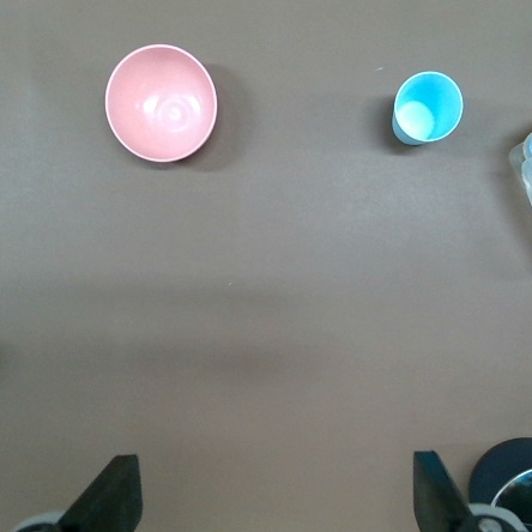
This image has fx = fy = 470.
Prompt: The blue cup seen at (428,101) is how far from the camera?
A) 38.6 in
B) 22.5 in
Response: B)

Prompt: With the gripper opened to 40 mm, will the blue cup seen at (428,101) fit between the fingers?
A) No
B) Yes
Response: A)

